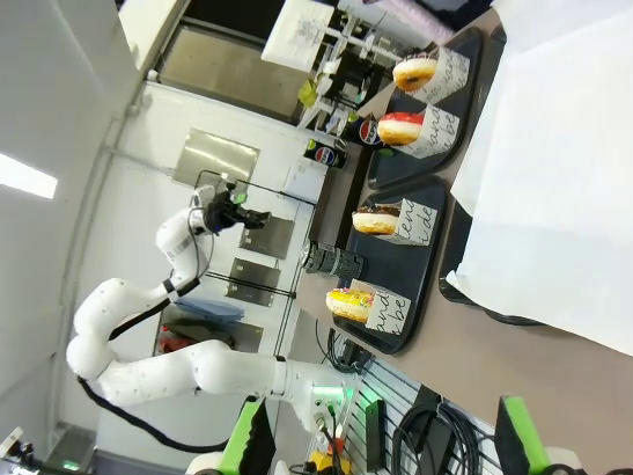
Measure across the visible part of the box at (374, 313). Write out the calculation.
Physical size ≈ 5.8 cm
Edge pixels: (370, 329), (382, 289)
Size in pixels = √((382 - 370)² + (329 - 289)²) = 42 px
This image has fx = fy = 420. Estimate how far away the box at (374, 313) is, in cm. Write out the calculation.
Distance = focal length × physical size / size in pixels = 420 × 5.8 / 42 = 58.0 cm
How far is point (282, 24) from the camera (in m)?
2.241
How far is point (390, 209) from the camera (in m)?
0.583
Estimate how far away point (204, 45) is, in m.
3.574
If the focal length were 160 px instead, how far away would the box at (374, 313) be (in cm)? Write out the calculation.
Distance = focal length × physical size / size in pixels = 160 × 5.8 / 42 = 22.1 cm
